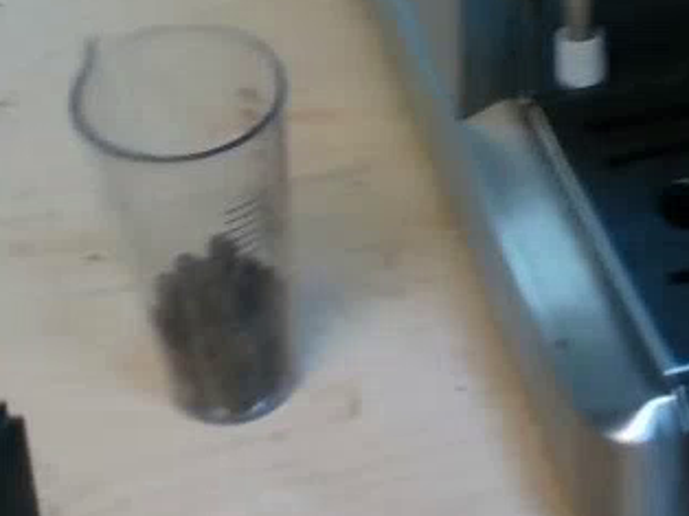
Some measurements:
pixel x=213, y=312 depth - 352 millimeters.
nearer the camera, pixel x=238, y=258 or pixel x=442, y=374 - Pixel x=238, y=258.
distance from camera to pixel x=523, y=148 - 387 millimeters.
